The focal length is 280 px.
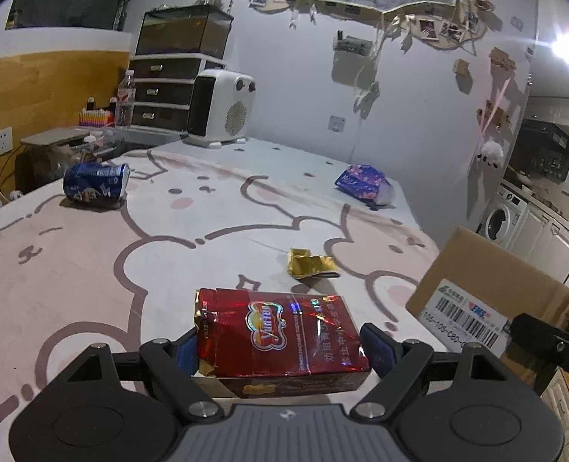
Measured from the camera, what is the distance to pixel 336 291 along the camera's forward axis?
306 millimetres

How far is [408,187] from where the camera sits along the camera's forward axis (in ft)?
3.27

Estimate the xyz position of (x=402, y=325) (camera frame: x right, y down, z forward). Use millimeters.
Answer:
(128, 100, 274)

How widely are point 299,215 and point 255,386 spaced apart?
0.37 metres

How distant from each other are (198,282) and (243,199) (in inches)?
9.23

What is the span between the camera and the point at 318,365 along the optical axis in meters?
0.12

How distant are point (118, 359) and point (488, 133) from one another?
1.17 meters

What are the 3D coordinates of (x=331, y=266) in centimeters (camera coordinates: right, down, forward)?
(5.3, 3.9, 31.0)

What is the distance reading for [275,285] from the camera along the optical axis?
293 mm

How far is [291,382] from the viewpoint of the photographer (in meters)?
0.11

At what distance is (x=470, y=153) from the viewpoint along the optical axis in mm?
866

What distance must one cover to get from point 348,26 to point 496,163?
723mm

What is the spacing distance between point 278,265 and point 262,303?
19.0cm

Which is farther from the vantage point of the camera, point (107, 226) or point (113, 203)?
point (113, 203)

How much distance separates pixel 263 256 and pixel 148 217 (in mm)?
174

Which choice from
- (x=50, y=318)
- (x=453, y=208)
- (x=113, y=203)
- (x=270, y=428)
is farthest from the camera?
(x=453, y=208)

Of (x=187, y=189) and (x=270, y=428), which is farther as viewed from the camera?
(x=187, y=189)

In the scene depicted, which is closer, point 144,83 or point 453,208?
point 144,83

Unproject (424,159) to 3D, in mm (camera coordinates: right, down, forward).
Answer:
(516, -278, 937)

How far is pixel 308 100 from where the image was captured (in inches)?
38.39

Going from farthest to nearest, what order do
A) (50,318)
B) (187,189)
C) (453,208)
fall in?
(453,208) > (187,189) > (50,318)

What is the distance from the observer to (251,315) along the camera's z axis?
131 millimetres

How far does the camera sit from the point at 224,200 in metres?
0.46
